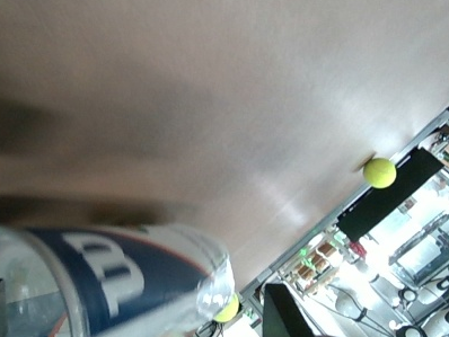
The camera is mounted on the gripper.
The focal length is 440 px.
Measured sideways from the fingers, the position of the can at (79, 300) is 0.017 meters left.
